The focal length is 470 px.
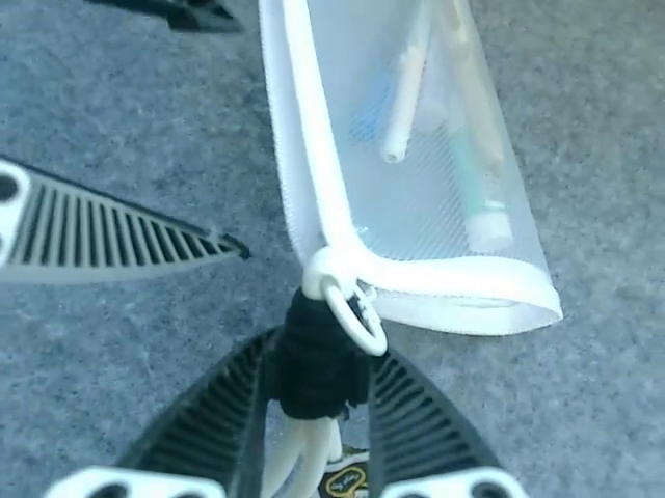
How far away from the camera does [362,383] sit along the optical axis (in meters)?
0.110

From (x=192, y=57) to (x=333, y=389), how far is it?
213 mm

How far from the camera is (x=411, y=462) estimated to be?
0.270ft

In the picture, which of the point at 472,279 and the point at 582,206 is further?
the point at 582,206

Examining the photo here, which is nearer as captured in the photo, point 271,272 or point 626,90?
point 271,272

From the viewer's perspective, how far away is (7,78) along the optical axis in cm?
23.3

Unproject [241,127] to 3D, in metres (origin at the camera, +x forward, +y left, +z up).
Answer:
(0.236, 0.052, 0.062)

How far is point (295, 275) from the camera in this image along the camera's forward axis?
0.211m

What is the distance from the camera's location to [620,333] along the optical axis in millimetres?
214

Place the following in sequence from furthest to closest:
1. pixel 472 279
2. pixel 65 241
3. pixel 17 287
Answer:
pixel 17 287 > pixel 472 279 > pixel 65 241

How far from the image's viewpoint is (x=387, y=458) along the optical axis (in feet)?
0.275

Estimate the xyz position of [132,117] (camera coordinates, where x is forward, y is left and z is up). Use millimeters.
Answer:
(232, 105, 65)

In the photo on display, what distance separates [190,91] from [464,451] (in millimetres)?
221

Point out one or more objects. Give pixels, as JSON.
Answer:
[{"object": "pouch", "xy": [416, 208]}, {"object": "white zip band", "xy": [296, 156]}]

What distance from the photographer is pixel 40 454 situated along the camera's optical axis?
6.88 inches

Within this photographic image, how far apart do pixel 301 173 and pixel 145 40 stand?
177 millimetres

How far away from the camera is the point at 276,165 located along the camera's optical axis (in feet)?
0.748

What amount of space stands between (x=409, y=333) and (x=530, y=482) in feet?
0.244
